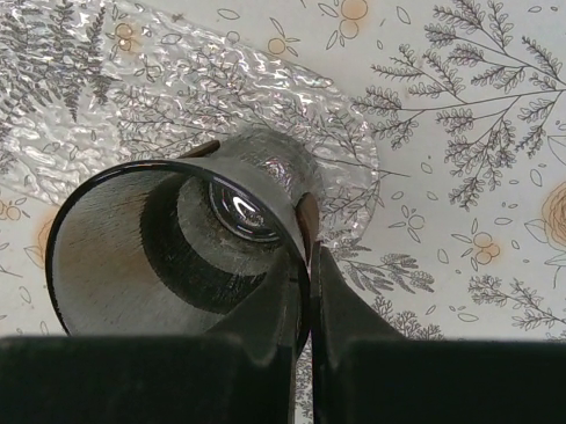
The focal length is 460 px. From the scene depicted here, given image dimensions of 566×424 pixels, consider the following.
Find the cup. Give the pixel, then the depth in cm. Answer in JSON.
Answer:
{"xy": [173, 250], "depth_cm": 18.8}

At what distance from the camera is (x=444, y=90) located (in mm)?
221

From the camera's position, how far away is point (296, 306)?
97mm

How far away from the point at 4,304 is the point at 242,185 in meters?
0.230

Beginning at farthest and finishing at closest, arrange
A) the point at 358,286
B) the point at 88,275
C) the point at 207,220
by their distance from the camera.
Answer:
the point at 358,286 → the point at 207,220 → the point at 88,275

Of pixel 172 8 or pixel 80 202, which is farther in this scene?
pixel 172 8

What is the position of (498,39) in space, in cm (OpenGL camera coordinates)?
(10.5, 8.4, -21.2)

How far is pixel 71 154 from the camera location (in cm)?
25.4

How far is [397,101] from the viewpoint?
0.739ft

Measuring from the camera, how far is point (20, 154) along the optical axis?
257 millimetres

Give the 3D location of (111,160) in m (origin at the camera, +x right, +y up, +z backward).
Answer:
(-0.092, 0.028, -0.251)

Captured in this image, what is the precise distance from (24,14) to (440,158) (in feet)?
0.744

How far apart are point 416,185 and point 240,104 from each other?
0.101m

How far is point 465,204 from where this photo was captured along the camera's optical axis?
0.233m

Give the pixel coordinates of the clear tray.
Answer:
(115, 88)

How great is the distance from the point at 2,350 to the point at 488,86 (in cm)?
23.2

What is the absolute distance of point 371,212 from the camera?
24.0cm

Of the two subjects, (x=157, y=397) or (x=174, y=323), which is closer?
(x=157, y=397)

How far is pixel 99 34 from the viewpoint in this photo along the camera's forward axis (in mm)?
236
